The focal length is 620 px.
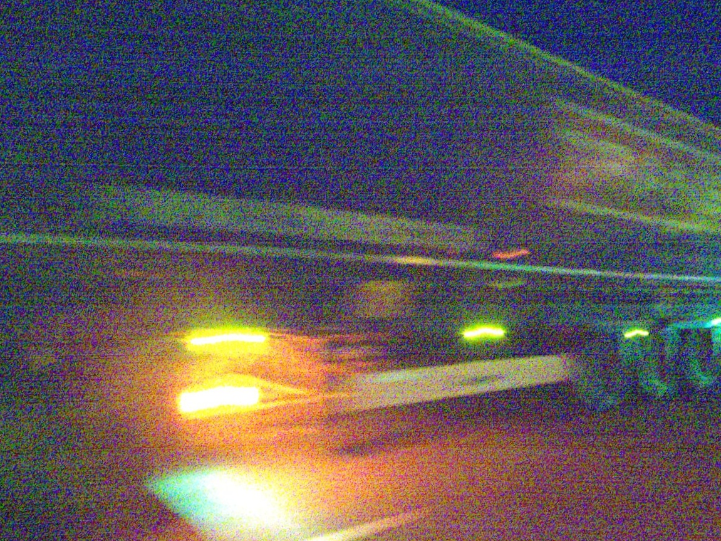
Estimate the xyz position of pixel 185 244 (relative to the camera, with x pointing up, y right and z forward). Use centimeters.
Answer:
(16, -111, 405)

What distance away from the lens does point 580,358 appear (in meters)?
6.96

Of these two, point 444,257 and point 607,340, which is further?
point 607,340

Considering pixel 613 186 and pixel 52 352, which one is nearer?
pixel 52 352

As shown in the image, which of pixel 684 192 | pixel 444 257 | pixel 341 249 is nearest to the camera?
pixel 341 249

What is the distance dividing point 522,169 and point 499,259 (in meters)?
1.00

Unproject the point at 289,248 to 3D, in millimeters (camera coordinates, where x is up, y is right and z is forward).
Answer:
(153, -502, 4520)

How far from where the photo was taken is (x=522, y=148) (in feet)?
20.5

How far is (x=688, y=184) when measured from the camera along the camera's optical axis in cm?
850

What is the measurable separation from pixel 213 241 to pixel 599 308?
478 cm

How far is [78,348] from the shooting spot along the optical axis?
4193 millimetres

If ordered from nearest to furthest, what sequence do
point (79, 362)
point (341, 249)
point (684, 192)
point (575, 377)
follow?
point (79, 362), point (341, 249), point (575, 377), point (684, 192)

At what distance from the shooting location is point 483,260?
19.0 ft

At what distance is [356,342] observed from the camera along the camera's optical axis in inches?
204

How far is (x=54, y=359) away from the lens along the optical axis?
401 cm

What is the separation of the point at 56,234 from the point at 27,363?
82cm

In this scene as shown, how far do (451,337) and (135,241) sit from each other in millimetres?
3211

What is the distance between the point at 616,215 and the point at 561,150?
4.25 ft

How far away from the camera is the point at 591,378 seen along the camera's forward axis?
718 centimetres

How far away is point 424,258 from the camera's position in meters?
5.34

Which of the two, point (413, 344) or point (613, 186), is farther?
point (613, 186)

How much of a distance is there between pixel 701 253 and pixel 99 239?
815 centimetres

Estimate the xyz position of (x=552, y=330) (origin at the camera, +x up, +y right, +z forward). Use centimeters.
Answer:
(-69, 233, 739)
